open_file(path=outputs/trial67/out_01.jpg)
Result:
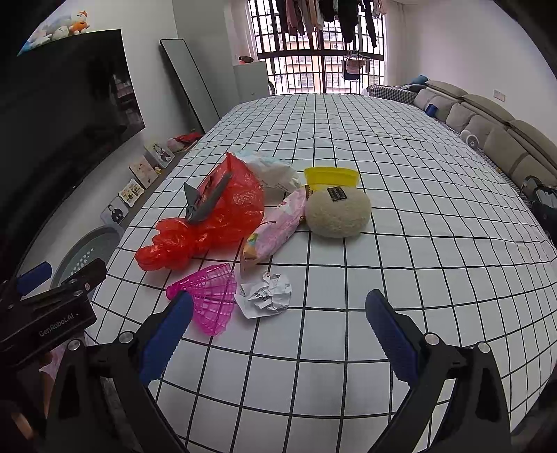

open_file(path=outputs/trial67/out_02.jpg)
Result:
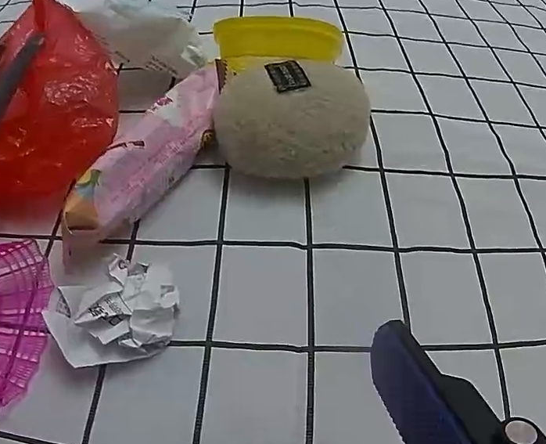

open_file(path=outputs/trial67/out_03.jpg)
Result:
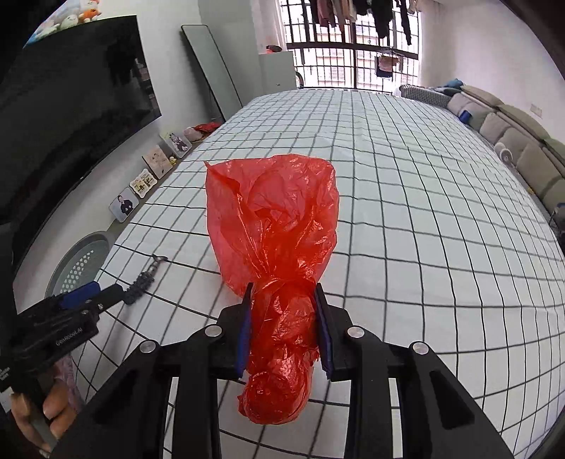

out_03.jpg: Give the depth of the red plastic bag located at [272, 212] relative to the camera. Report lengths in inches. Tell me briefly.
About 4.9 in from the camera.
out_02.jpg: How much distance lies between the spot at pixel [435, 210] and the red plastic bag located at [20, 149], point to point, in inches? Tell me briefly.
That's roughly 7.6 in.
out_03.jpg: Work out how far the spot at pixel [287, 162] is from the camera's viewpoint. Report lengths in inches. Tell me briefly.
The camera is 5.4 in from the spot at pixel [287, 162].
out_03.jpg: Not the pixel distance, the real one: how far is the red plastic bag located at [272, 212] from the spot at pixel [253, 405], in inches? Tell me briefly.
roughly 4.1 in
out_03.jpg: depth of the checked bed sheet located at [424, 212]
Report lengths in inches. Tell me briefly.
That's 9.5 in.
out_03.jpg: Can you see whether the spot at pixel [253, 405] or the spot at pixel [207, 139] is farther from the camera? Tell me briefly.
The spot at pixel [207, 139].
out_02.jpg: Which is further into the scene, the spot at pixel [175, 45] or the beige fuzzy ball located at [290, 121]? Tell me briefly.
Probably the spot at pixel [175, 45].
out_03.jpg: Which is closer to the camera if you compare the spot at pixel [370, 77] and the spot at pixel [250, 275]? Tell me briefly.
I'd say the spot at pixel [250, 275].
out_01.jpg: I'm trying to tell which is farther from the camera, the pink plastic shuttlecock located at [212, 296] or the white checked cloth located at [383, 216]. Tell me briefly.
The white checked cloth, I'd say.
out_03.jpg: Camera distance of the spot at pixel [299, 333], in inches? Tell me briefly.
Roughly 3.7 in from the viewpoint.
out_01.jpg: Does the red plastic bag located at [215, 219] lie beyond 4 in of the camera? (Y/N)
Y.
